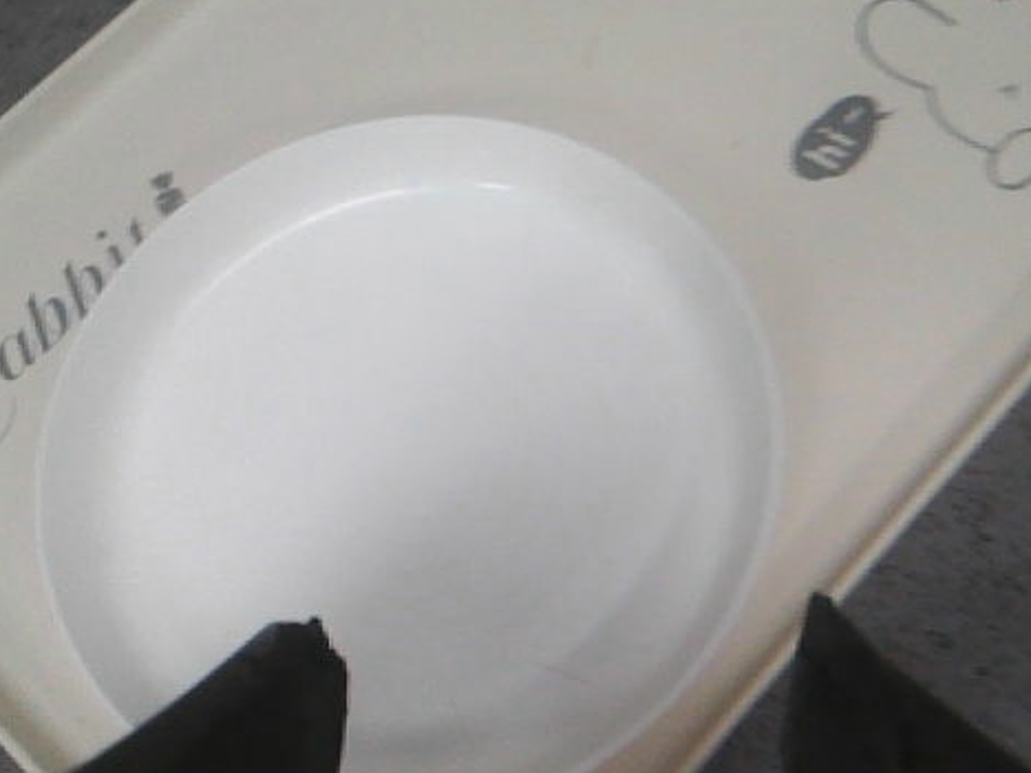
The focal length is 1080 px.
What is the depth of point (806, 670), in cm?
11.4
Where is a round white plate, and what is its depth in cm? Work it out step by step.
Position in the image: (427, 392)
Edges: (94, 311), (735, 608)
Size in pixels = sqrt((735 - 94)^2 + (608 - 311)^2) = 706 px
Actual size ≈ 18.1 cm
Depth = focal length * actual size / size in pixels = 1080 * 18.1 / 706 = 27.7 cm
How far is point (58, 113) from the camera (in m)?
0.32
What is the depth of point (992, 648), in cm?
26.8
